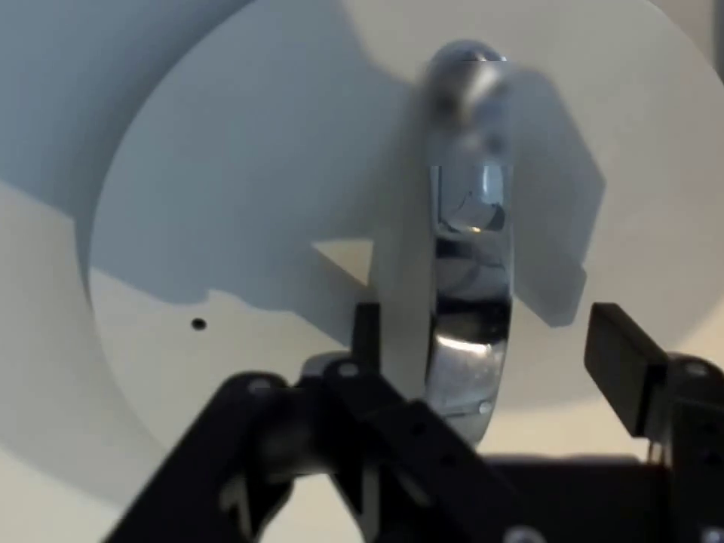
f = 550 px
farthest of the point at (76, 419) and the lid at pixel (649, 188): point at (76, 419)
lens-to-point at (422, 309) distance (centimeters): 16.7
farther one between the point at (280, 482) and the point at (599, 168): point at (599, 168)
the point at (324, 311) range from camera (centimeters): 16.8
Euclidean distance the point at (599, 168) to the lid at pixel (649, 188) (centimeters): 1.7
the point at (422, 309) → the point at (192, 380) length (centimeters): 7.5
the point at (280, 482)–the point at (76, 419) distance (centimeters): 11.6
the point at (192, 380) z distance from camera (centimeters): 17.5
